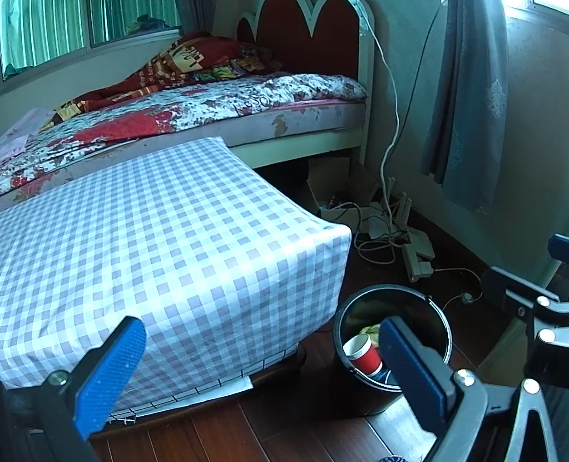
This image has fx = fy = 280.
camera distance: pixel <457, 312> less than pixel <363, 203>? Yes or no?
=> yes
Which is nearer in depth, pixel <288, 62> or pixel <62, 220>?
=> pixel <62, 220>
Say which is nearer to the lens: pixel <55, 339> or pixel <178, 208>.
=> pixel <55, 339>
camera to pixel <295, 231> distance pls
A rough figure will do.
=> 37cm
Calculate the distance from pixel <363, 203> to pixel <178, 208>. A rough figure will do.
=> 81cm
